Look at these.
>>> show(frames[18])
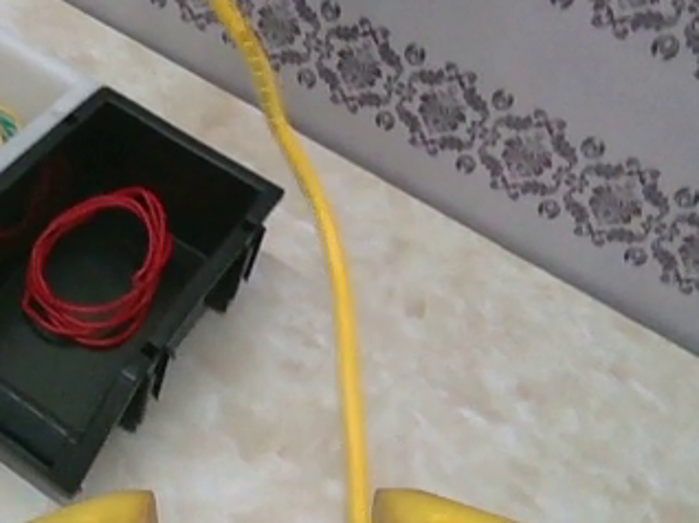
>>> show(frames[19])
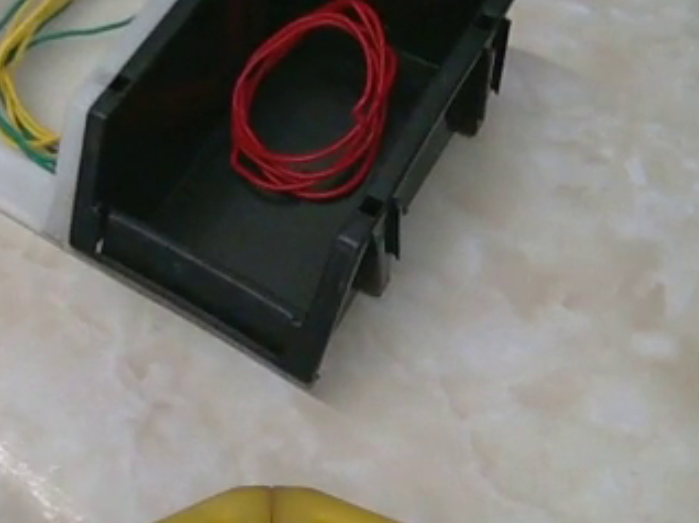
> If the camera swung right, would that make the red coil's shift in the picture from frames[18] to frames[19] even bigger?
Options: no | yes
no
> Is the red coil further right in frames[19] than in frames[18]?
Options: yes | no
yes
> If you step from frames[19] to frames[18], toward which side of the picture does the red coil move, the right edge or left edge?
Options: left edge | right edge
left edge
